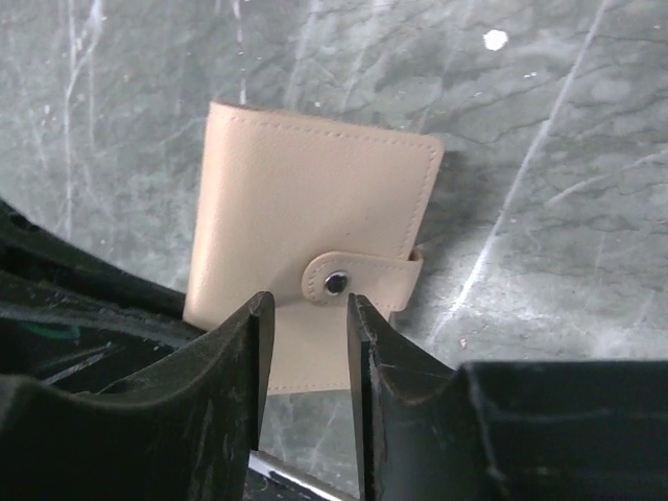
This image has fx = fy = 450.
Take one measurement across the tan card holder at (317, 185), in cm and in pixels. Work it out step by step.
Physical size: about 7.8 cm
Opposite edges: (194, 238), (417, 276)
Size in pixels = sqrt((417 - 194)^2 + (276 - 238)^2) = 226 px
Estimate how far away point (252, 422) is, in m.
0.107
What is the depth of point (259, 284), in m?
0.150
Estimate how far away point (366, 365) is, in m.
0.089
